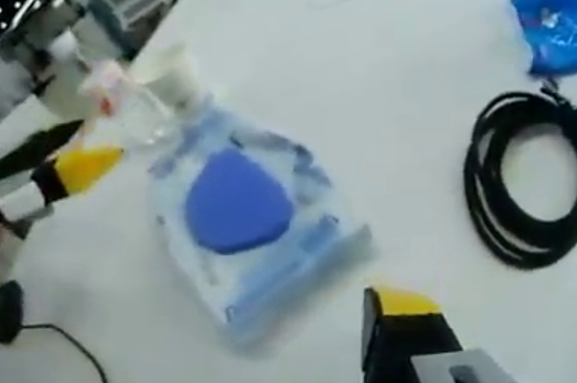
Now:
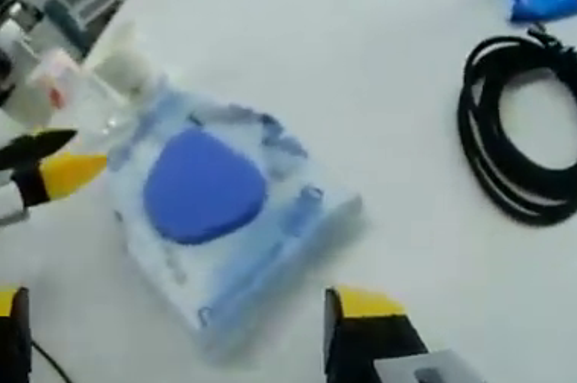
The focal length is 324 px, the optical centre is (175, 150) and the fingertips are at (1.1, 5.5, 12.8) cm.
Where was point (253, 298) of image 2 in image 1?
[272, 303]
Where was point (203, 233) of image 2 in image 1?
[235, 244]
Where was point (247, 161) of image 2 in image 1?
[278, 185]
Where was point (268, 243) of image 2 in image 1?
[289, 259]
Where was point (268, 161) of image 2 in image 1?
[297, 187]
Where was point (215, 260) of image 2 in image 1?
[243, 268]
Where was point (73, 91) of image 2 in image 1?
[122, 100]
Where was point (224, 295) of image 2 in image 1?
[248, 298]
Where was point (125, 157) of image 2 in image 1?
[169, 168]
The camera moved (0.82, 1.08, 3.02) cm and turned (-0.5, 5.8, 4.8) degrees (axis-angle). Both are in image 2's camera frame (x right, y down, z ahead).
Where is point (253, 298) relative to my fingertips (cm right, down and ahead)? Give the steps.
Same point in image 1: (272, 303)
Lens distortion: too large to triangulate
Depth ~ 13.6 cm
Right of the camera ~ 3.6 cm
Down from the camera ~ 6.9 cm
Offset = (right, down, depth) - fingertips = (3.6, 6.9, 13.6) - (1.1, 5.5, 12.8) = (2.5, 1.4, 0.8) cm
Would closing now pinch that exact spot? maybe
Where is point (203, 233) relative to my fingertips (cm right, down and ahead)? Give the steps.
Same point in image 1: (235, 244)
Lens distortion: small
Corrected for the turn = (235, 244) rotated by (0.5, -5.8, -4.8) degrees = (209, 236)
Disparity in x = 209 - 203 = 6 px, too small to triangulate
Depth ~ 18.7 cm
Right of the camera = (x - centre x) * depth / focal length = (203 - 175) * 18.7 / 324 = 1.6 cm
Down from the camera = (y - centre y) * depth / focal length = (233 - 150) * 18.7 / 324 = 4.8 cm
Offset = (right, down, depth) - fingertips = (1.6, 4.8, 18.7) - (1.1, 5.5, 12.8) = (0.5, -0.7, 5.9) cm
Would closing now pinch that exact spot? no
